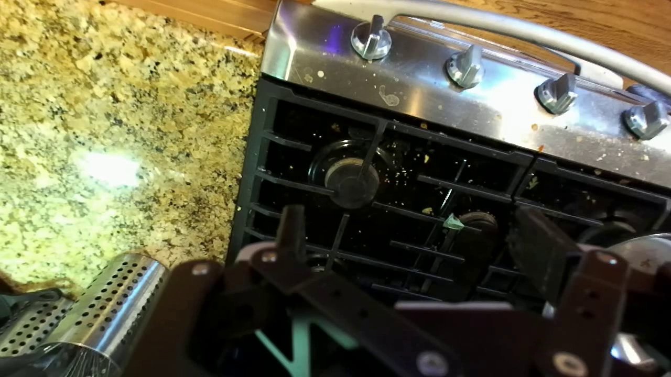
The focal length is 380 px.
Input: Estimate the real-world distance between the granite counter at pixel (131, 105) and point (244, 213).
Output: 21.5 cm
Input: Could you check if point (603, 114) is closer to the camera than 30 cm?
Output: No
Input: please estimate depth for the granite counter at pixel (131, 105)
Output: 52.9 cm
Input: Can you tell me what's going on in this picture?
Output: A dark gripper is seen from above a gas stove with black grates and a silver knob panel, next to a speckled stone countertop with perforated metal containers on it.
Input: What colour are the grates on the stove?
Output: The stove grates are black.
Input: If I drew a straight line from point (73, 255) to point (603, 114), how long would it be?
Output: 84.7 cm
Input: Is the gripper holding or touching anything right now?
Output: Nothing that can be seen
